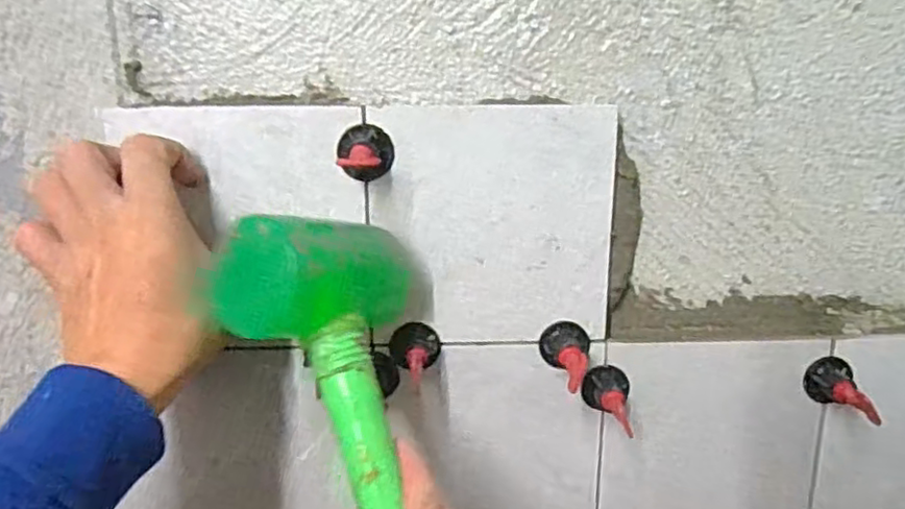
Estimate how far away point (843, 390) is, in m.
0.420
